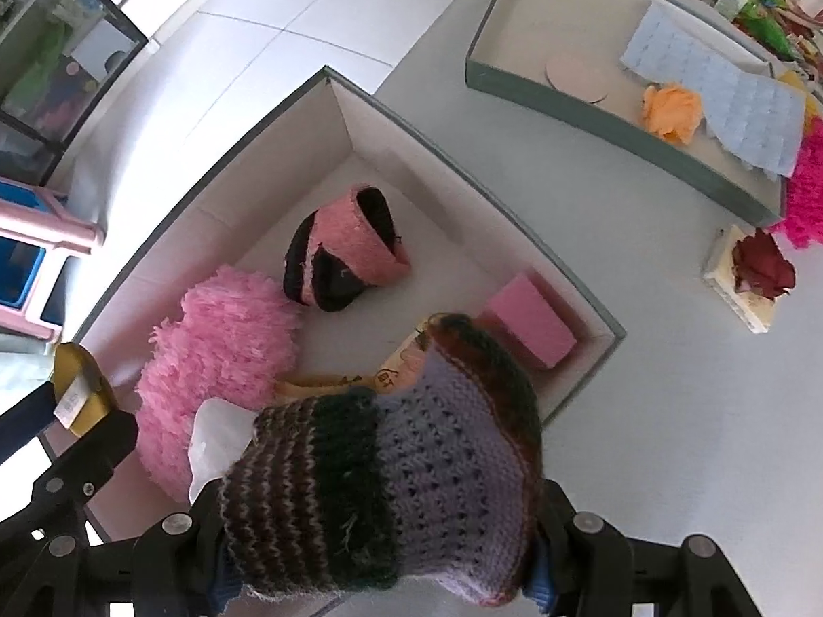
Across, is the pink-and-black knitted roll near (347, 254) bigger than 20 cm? no
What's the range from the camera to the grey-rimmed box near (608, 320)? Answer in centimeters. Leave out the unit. 17.4
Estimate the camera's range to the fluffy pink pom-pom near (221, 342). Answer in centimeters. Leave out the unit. 22.4
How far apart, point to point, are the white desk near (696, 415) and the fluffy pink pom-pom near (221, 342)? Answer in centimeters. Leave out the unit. 32.8
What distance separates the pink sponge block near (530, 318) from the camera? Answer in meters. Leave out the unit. 0.199
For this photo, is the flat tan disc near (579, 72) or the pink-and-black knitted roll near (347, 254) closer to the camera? pink-and-black knitted roll
